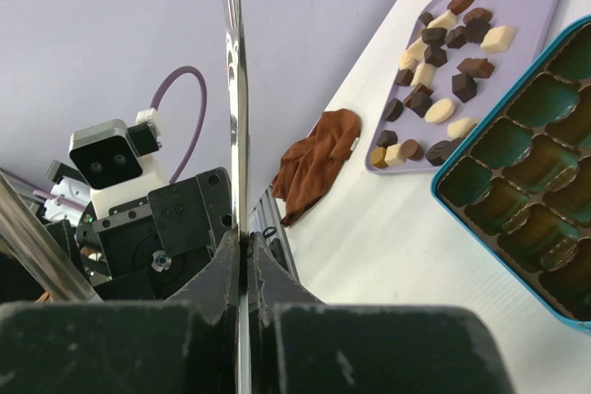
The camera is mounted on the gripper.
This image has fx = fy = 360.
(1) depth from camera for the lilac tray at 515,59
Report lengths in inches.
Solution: 15.1 in.
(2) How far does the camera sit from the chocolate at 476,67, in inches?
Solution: 16.0 in.
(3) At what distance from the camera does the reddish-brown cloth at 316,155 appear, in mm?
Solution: 674 mm.
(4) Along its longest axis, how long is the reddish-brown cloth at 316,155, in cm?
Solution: 21.6 cm.
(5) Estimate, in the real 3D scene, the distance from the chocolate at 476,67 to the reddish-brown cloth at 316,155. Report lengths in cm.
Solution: 30.8 cm.
